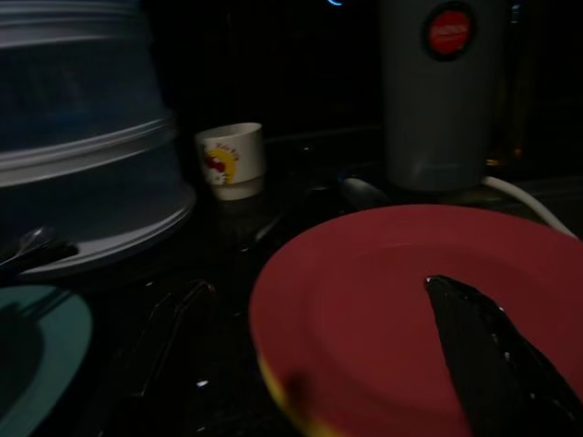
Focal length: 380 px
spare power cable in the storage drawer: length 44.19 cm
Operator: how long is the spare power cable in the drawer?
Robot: 44.19 cm
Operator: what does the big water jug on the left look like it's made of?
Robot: clear bluish plastic
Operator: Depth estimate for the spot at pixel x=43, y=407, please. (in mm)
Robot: 203
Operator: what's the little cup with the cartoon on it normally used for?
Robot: It's normally used for holding drinks.
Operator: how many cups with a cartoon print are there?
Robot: just one
